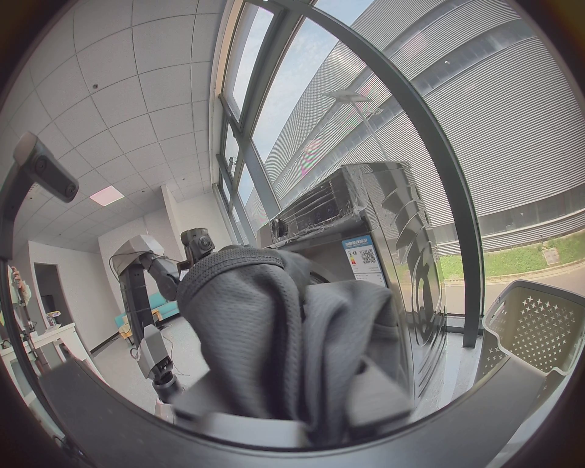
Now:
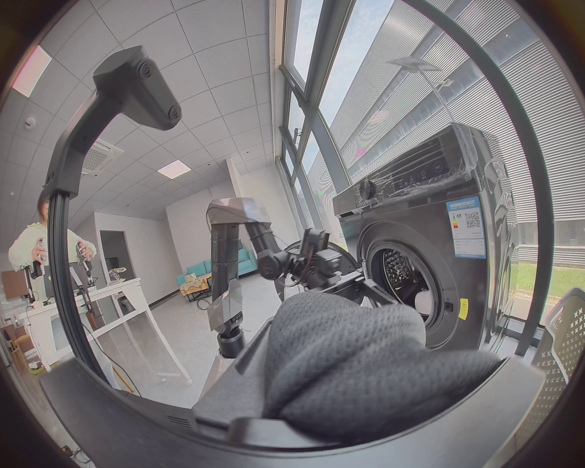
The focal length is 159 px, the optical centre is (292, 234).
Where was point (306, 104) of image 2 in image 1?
[241, 134]
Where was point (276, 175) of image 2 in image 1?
[213, 202]
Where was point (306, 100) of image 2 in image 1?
[240, 131]
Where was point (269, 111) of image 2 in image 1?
[206, 138]
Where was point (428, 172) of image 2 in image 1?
[322, 214]
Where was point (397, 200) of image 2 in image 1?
[301, 239]
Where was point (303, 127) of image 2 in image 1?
[237, 156]
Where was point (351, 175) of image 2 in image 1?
[282, 203]
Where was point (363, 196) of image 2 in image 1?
[275, 233]
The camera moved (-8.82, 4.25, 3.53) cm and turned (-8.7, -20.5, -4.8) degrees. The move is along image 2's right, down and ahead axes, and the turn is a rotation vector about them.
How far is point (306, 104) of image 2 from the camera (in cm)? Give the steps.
In image 1: (241, 134)
Lens distortion: too large to triangulate
Estimated depth ≈ 155.6 cm
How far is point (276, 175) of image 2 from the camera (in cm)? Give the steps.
In image 1: (213, 202)
Lens distortion: too large to triangulate
Estimated depth ≈ 475.0 cm
